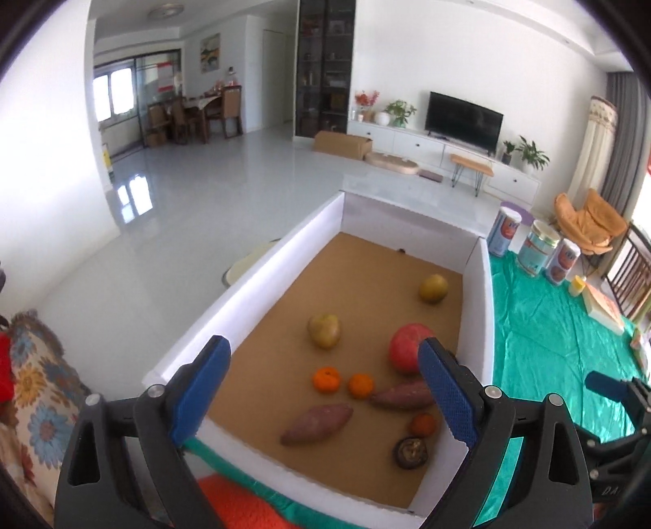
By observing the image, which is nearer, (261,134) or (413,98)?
(413,98)

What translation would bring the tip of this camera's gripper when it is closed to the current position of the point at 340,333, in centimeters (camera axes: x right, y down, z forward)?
(2.4, 5.0, 19.4)

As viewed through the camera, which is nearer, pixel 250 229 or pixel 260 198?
pixel 250 229

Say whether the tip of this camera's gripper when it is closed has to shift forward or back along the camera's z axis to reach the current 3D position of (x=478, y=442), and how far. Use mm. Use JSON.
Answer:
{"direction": "back", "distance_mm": 85}

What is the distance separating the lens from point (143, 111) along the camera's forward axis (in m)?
3.21

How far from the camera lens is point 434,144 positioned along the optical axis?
7.657 feet

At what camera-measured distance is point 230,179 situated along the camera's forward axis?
2154 millimetres

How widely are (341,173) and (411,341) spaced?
225.2 centimetres

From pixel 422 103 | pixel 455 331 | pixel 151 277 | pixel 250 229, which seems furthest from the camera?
pixel 422 103

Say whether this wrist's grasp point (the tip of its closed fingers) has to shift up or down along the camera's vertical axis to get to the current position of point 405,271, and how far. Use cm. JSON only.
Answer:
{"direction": "up", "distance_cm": 3.2}

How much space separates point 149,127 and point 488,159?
5.53 m

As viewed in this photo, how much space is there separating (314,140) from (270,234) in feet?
6.83

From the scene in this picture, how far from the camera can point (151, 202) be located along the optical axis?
1.83m

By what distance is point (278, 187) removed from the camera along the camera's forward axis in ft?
6.63

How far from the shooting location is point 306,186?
204.3 cm

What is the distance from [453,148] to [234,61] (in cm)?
364.2

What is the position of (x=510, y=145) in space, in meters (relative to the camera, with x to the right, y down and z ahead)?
(2.056, -1.349, 1.913)

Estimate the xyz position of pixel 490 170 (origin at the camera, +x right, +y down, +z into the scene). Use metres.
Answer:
(1.757, -1.037, 2.046)

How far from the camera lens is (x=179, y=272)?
1.23 metres

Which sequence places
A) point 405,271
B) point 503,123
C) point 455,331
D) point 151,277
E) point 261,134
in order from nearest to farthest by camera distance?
point 455,331
point 405,271
point 151,277
point 503,123
point 261,134

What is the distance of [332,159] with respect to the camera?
259.4 cm

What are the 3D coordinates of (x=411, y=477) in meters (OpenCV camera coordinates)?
(0.099, 0.231, 0.195)

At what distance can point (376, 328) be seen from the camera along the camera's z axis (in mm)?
356

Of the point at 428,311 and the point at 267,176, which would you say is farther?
the point at 267,176

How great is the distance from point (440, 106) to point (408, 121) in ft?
1.45

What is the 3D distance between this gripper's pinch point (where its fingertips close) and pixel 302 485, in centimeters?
12.2

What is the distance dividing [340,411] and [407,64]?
3202 mm
